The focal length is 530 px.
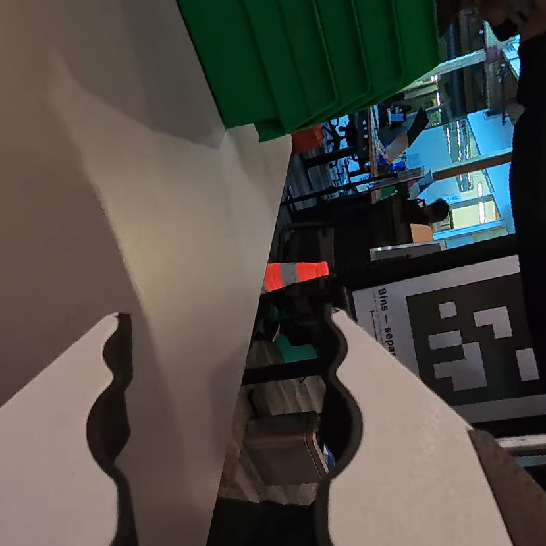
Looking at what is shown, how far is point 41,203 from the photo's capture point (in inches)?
9.30

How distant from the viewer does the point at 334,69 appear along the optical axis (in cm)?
47.7

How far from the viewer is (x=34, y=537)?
6.4 cm

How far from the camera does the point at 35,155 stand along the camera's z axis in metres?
0.24

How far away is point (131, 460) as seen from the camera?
0.25 m

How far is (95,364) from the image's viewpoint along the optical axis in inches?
4.08

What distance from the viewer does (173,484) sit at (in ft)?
0.93

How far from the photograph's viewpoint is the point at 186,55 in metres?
0.46

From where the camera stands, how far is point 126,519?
7.0cm
